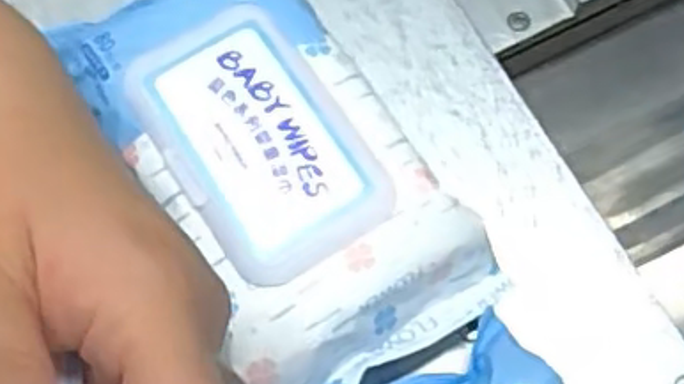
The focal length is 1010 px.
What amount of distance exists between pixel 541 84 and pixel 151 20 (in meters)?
0.198

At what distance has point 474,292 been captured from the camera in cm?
37.0

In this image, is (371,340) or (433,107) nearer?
(371,340)

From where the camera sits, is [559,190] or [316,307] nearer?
[316,307]

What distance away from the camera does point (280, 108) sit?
0.352 m

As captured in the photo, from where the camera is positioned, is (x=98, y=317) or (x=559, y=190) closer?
(x=98, y=317)

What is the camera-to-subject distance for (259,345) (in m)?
0.333

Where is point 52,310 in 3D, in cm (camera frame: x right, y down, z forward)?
(-5.9, 2.4, 20.2)

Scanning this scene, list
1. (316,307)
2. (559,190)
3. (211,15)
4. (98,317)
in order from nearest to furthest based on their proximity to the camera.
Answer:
(98,317) < (316,307) < (211,15) < (559,190)

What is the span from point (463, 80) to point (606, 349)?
0.408ft

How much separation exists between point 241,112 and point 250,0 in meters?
0.048

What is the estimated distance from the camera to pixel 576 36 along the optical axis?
498 millimetres

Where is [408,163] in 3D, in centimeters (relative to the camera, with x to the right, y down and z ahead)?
(2.3, -1.0, 35.3)

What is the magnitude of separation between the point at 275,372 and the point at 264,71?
10.4cm

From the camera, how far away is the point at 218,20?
1.203ft

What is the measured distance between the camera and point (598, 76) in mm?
486

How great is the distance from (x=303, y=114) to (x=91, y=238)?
0.156 m

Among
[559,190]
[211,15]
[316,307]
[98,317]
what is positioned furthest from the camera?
[559,190]

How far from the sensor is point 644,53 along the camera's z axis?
489 mm

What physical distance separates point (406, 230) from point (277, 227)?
0.044 meters

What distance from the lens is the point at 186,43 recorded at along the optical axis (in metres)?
0.361

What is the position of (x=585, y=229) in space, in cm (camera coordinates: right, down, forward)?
(9.7, 1.5, 41.3)

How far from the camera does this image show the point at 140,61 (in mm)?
358
